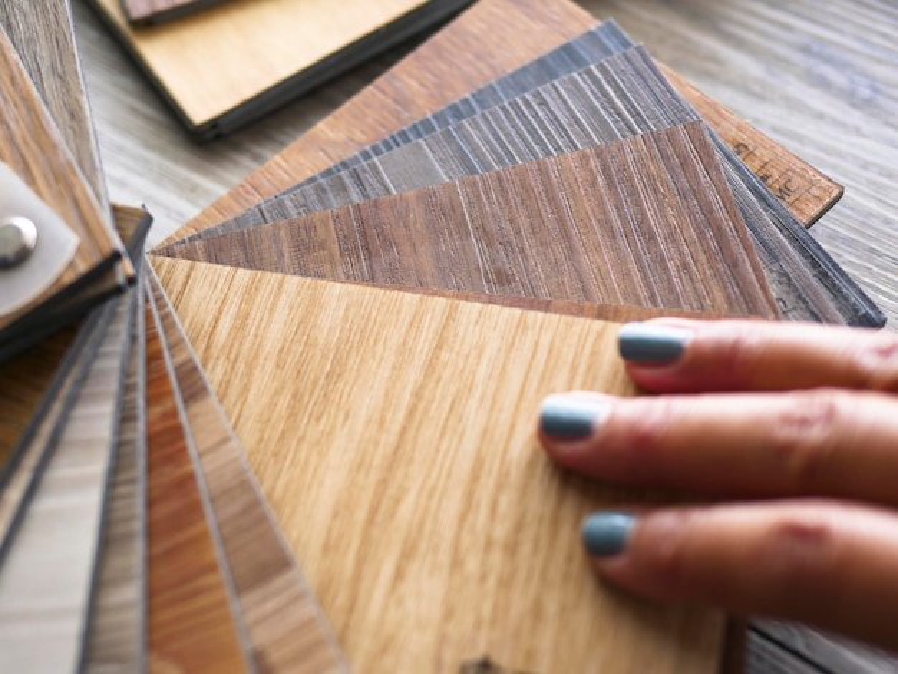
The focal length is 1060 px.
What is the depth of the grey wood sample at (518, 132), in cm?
29.3
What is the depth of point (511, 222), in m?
0.260
